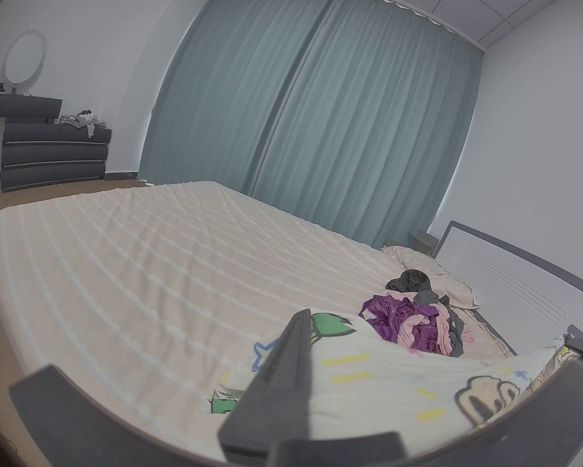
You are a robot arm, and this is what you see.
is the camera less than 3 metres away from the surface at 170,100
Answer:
Yes.
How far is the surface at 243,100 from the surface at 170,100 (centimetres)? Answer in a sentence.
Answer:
Between the surface at 243,100 and the surface at 170,100, the distance is 93.6 centimetres.
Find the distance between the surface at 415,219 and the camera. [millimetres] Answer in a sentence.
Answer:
Measured from the camera, the surface at 415,219 is 1607 millimetres away.
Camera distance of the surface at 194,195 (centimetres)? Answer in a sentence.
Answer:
Relative to the camera, the surface at 194,195 sits at a depth of 101.5 centimetres.
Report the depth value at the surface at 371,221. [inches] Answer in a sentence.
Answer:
Along the camera's viewing axis, the surface at 371,221 is 63.2 inches out.
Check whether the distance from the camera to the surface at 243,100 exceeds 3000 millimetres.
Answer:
No.
